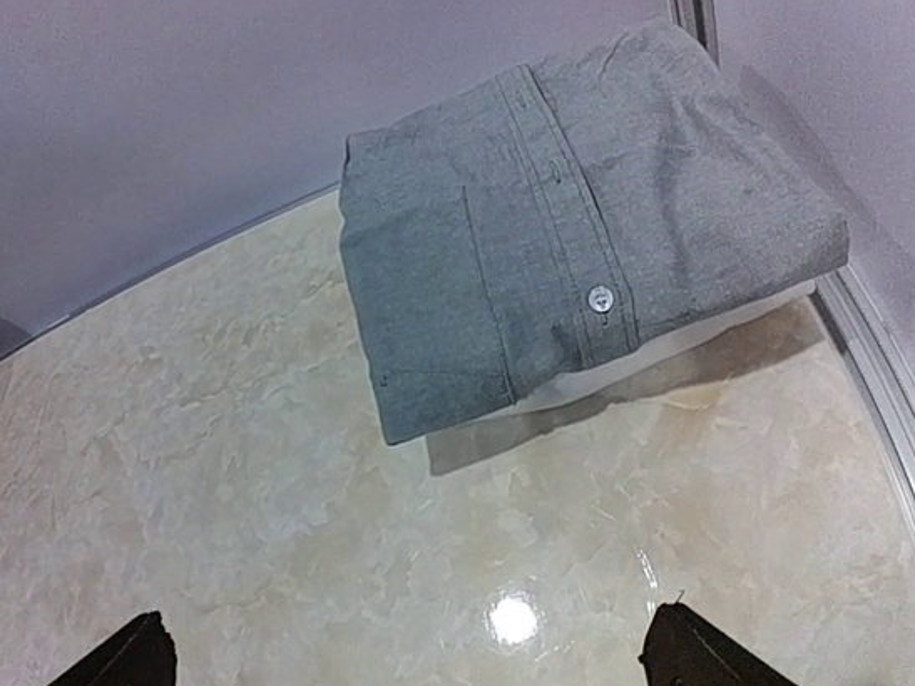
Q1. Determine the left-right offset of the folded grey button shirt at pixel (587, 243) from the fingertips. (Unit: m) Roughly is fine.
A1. 0.09m right or so.

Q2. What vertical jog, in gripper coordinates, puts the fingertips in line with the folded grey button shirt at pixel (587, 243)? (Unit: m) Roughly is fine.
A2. Go 0.03m up.

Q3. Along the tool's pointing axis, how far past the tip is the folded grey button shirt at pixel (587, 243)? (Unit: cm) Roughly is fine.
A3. 20cm along the approach axis.

